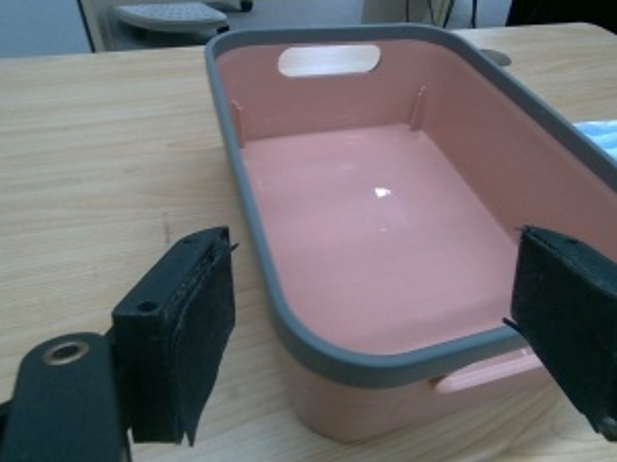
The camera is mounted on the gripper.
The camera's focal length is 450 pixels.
Question: What's the distance between the spot at pixel (137, 159) and the spot at pixel (471, 106) (mm)?
Answer: 256 mm

Question: What's the distance between the spot at pixel (58, 316) and the spot at pixel (591, 201) (mm)?
Answer: 297 mm

Question: What's the distance between the spot at pixel (89, 137) and the spot at pixel (446, 188) (mm)?
Answer: 286 mm

Question: Quick one: depth of the spot at pixel (58, 316) (mm)?
Answer: 248 mm

Question: camera to the spot at pixel (331, 157) distance pls
Give it in mm.
Answer: 359 mm

Question: What's the depth of the spot at pixel (137, 159) in this frame (mm)?
Answer: 348 mm

Question: Please tell me the depth of the spot at pixel (591, 201) as seen from the camera. Give it in mm.
Answer: 238 mm

